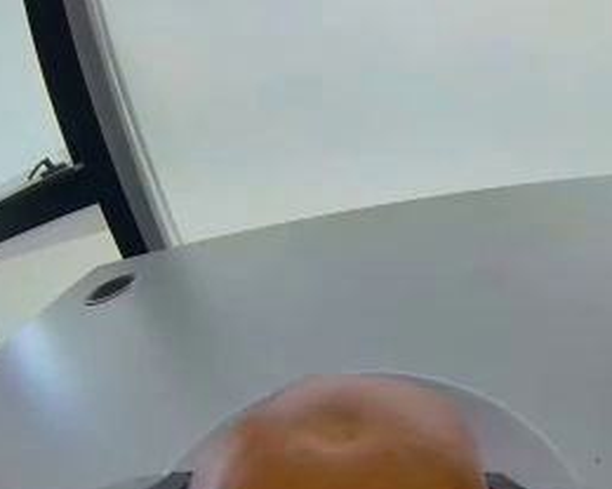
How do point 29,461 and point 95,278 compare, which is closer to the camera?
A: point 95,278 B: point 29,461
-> B: point 29,461
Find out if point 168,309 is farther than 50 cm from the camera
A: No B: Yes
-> A: No
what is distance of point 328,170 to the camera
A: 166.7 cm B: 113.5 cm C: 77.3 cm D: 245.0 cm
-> C: 77.3 cm
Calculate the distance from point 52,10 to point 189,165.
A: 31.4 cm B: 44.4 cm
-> B: 44.4 cm
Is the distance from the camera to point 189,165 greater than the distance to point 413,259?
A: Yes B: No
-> A: Yes
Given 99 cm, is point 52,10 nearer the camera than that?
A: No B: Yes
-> B: Yes
